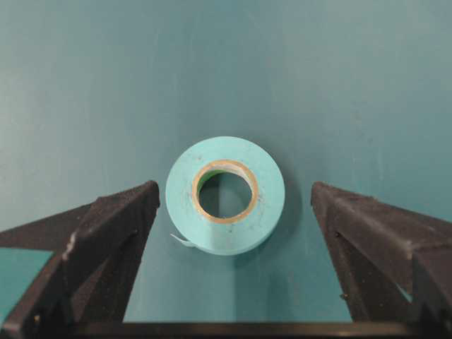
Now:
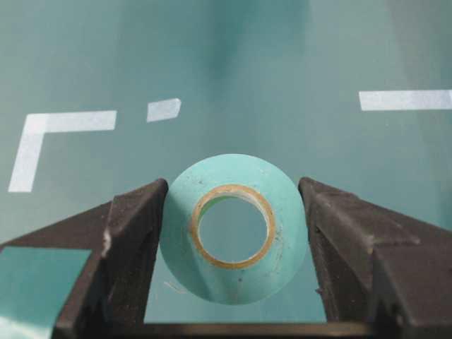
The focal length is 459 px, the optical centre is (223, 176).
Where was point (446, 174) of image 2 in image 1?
out of view
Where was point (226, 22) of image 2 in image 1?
out of view
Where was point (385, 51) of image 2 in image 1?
out of view
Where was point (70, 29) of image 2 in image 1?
out of view
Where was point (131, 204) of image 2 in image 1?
on the gripper
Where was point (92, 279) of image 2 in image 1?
on the gripper
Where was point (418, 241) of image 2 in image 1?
on the gripper
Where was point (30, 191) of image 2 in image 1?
out of view
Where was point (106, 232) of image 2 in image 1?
on the gripper
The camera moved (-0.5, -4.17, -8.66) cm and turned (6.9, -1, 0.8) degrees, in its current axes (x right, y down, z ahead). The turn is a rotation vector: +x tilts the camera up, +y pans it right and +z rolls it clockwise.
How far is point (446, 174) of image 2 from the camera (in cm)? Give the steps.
In image 1: out of view, so can't triangulate
Depth by eye: about 32.6 cm
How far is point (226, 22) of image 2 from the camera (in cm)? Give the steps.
In image 1: out of view, so can't triangulate
Depth by eye: about 40.0 cm
